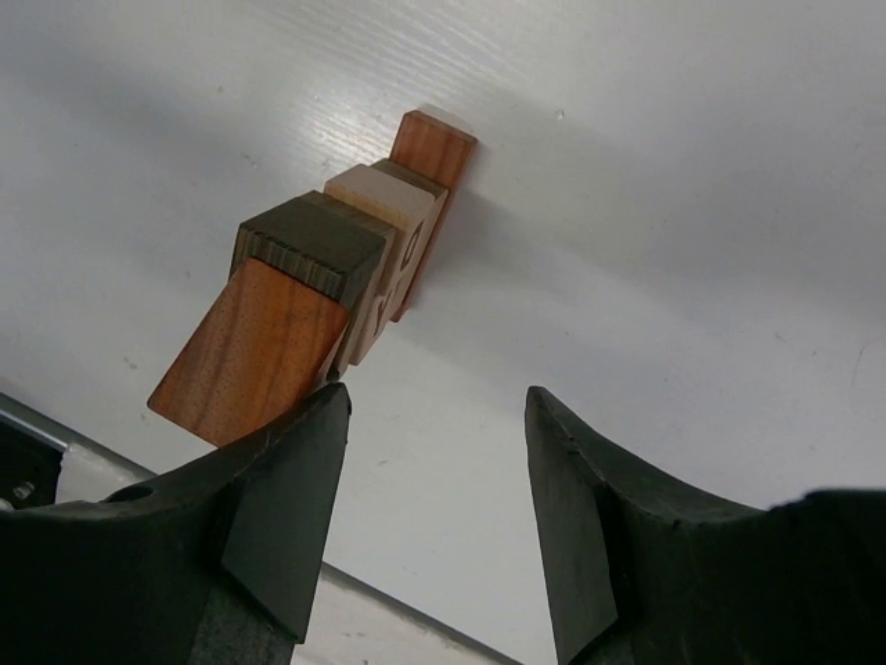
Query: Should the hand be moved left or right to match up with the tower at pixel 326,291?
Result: I'm going with left.
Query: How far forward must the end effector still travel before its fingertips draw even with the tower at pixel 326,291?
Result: The tower at pixel 326,291 is 1.1 cm ahead.
